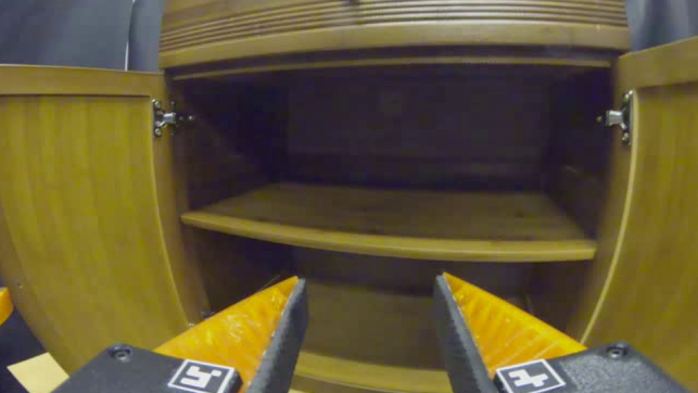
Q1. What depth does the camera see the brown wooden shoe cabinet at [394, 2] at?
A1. 298 mm

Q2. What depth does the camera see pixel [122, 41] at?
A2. 951 mm

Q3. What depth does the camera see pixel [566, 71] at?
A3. 300 mm

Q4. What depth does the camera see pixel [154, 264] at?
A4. 430 mm

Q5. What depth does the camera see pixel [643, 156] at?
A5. 221 mm

